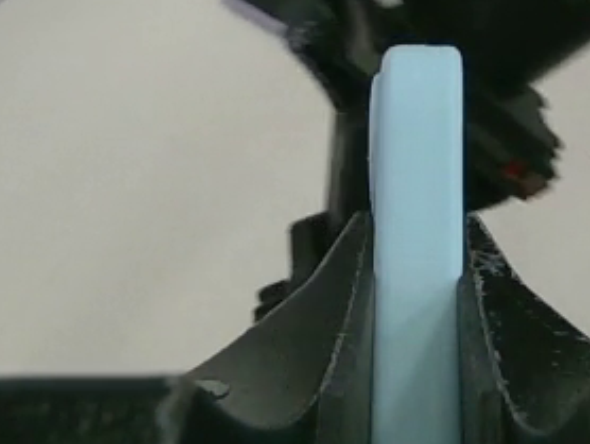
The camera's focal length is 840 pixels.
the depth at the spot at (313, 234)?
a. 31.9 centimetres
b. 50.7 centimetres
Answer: a
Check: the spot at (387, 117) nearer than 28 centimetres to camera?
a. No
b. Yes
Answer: b
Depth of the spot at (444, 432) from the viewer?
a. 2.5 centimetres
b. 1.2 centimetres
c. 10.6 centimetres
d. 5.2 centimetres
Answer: c
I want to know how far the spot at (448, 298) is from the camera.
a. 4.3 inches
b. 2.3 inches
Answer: a
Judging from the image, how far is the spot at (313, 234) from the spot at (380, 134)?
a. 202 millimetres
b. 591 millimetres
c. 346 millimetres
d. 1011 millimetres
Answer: a
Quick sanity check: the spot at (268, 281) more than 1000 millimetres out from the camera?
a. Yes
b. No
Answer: b
